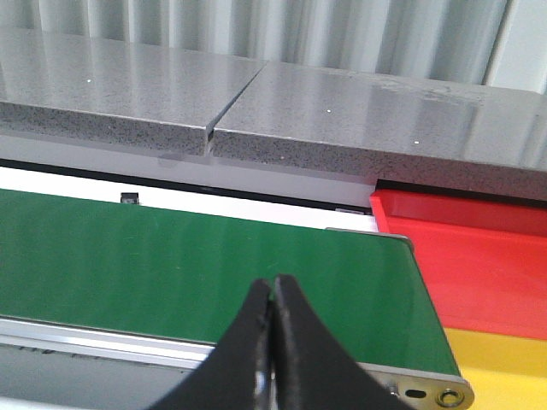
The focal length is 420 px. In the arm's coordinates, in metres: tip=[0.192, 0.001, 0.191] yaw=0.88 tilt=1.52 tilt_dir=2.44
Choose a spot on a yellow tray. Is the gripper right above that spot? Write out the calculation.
Yellow tray: pixel (504, 367)
Where the gripper would land: below the picture
Offset right in the picture ≈ 0.191 m
Offset up in the picture ≈ 0.159 m
Picture right, in the arm's axes = (cos(yaw), sin(yaw)) = (cos(0.88), sin(0.88)) = (0.637, 0.771)
Picture up, in the arm's axes = (-sin(yaw), cos(yaw)) = (-0.771, 0.637)
Move = offset right × picture right + offset up × picture up = 0.191 × (0.637, 0.771) + 0.159 × (-0.771, 0.637) = (-0.001, 0.249) m
Target = tip + move = (0.192, 0.001) + (-0.001, 0.249) = (0.191, 0.250) m
Length of the move = √((-0.001)² + 0.249²) = 0.249 m
Lined up (within 0.02 m)? 0.249 ≥ 0.02, so no
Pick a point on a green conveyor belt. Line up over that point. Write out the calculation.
Green conveyor belt: pixel (90, 264)
Where the gripper would land: below the picture
Offset right in the picture ≈ -0.128 m
Offset up in the picture ≈ 0.163 m
Picture right, in the arm's axes = (cos(yaw), sin(yaw)) = (cos(0.88), sin(0.88)) = (0.637, 0.771)
Picture up, in the arm's axes = (-sin(yaw), cos(yaw)) = (-0.771, 0.637)
Move = offset right × picture right + offset up × picture up = -0.128 × (0.637, 0.771) + 0.163 × (-0.771, 0.637) = (-0.207, 0.005) m
Target = tip + move = (0.192, 0.001) + (-0.207, 0.005) = (-0.015, 0.006) m
Length of the move = √((-0.207)² + 0.005²) = 0.207 m
Lined up already (within 0.02 m)? 0.207 ≥ 0.02, so no
